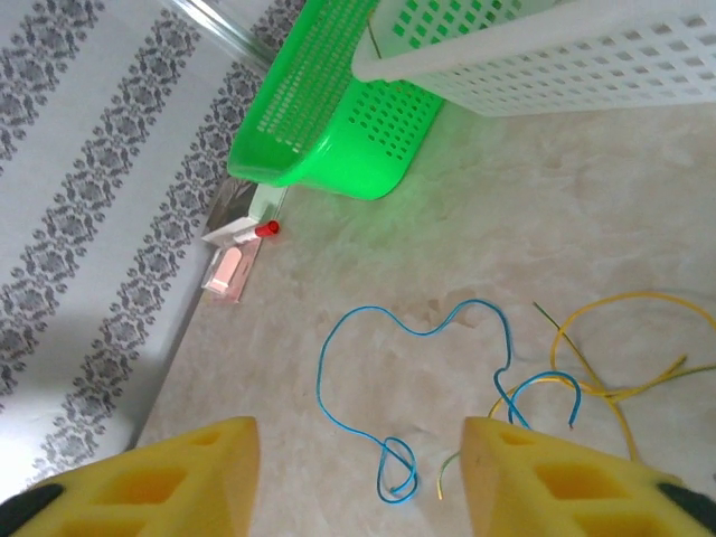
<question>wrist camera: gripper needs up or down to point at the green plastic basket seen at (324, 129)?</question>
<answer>Up</answer>
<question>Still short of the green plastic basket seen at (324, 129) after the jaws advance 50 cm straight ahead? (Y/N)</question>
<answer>N</answer>
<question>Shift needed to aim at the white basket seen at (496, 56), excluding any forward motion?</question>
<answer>Right 5.9 cm and up 7.5 cm</answer>
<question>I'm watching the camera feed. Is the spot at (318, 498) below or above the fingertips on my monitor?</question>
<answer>Below</answer>
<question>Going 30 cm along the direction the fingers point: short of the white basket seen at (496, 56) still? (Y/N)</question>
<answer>N</answer>
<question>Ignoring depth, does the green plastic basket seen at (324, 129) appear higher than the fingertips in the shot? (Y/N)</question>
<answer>Y</answer>
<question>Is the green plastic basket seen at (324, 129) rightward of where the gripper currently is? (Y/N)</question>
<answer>N</answer>
